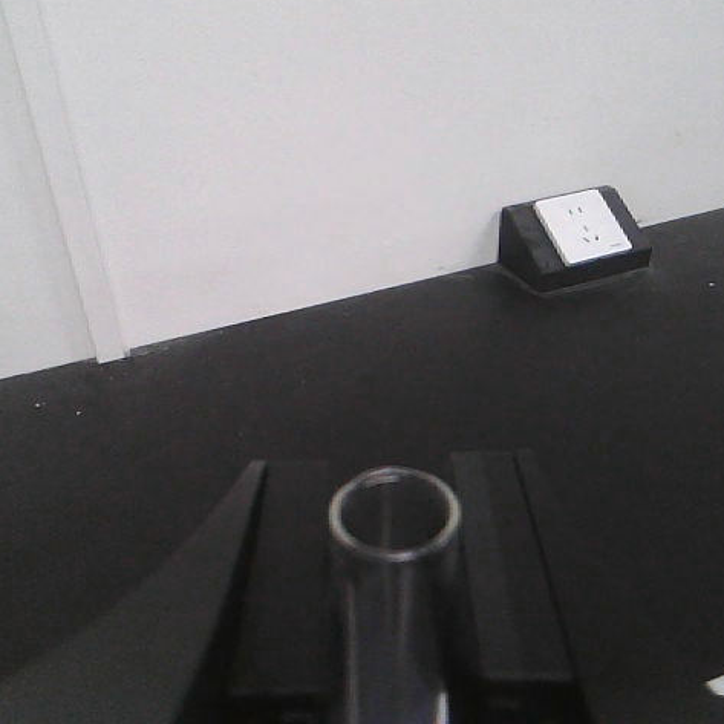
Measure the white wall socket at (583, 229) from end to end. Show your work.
True size: about 8.3 cm
Edge pixels: (564, 194), (599, 256)
Size in the image = sqrt((599 - 564)^2 + (256 - 194)^2) = 71 px
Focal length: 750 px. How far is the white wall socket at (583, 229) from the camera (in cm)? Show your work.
Depth = focal length * true size / size in the image = 750 * 8.3 / 71 = 87.7 cm
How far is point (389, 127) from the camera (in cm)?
74.0
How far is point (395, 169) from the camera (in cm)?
76.3
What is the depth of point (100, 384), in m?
0.680
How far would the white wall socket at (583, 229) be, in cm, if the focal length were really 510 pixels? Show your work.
Depth = focal length * true size / size in the image = 510 * 8.3 / 71 = 59.6 cm
